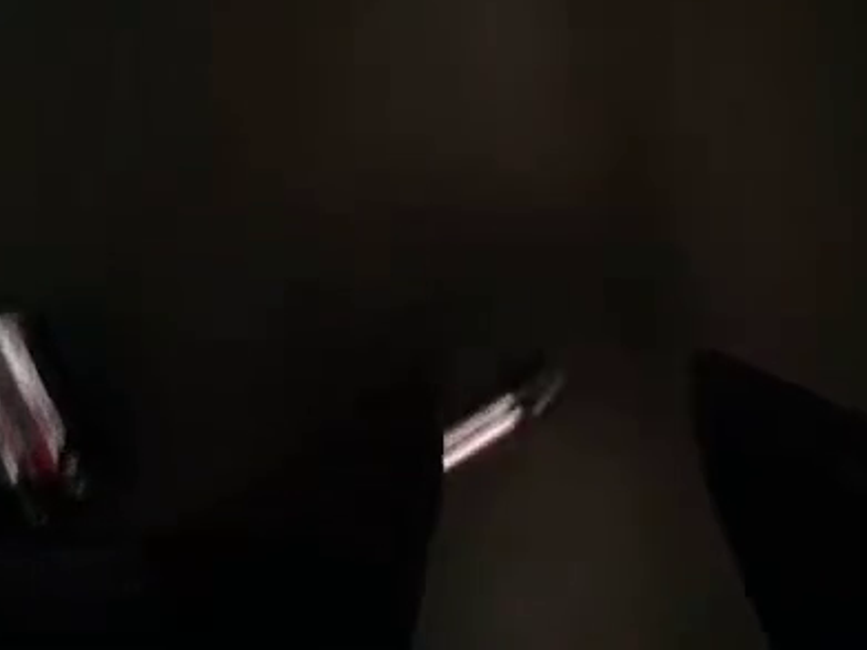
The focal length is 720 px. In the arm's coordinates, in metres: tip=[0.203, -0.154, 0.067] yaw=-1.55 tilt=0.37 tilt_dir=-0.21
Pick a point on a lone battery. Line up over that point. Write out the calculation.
Lone battery: pixel (497, 422)
Where the gripper would land: (518, 335)
Error right in the picture ≈ -0.005 m
Error up in the picture ≈ -0.021 m
Picture right, in the arm's axes = (cos(yaw), sin(yaw)) = (cos(-1.55), sin(-1.55)) = (0.021, -1.000)
Picture up, in the arm's axes = (-sin(yaw), cos(yaw)) = (1.000, 0.021)
Move = error right × picture right + error up × picture up = -0.005 × (0.021, -1.000) + (-0.021) × (1.000, 0.021) = (-0.021, 0.005) m
Target = tip + move = (0.203, -0.154) + (-0.021, 0.005) = (0.182, -0.149) m
Distance to move = √((-0.021)² + 0.005²) = 0.022 m
Lined up already (within 0.02 m)? 0.022 ≥ 0.02, so no
